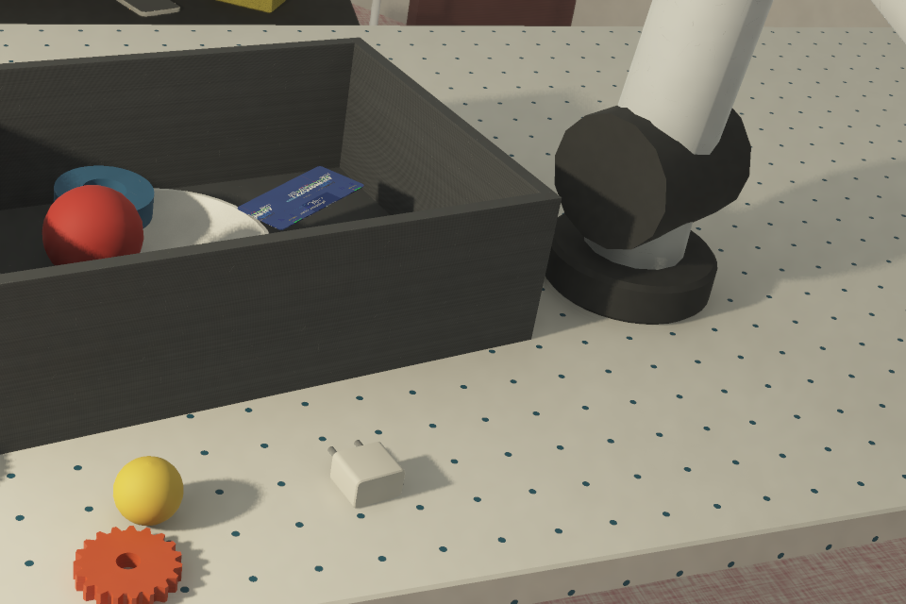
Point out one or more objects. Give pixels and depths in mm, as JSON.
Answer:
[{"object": "gear", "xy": [121, 553], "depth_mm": 771}, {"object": "card", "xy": [300, 197], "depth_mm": 1077}]

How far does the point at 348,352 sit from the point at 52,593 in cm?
27.6

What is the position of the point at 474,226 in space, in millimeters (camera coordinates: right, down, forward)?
(14, -51, 955)

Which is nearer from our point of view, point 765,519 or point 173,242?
point 765,519

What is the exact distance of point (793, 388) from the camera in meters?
1.045

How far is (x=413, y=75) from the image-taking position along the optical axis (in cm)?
145.6

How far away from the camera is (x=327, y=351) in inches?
37.11

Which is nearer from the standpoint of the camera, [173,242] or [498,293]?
[498,293]

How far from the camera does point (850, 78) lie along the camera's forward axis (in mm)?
1652

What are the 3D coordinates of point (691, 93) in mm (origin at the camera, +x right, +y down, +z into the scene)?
(172, -151, 1012)

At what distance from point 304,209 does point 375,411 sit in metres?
0.197

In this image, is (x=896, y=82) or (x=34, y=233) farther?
(x=896, y=82)

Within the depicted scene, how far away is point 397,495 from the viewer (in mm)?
865

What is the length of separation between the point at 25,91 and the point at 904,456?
0.694 m

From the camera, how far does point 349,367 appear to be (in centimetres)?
96.1

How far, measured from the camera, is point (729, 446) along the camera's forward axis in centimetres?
96.7

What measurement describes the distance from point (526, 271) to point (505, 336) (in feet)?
0.181

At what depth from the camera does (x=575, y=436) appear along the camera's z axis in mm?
950
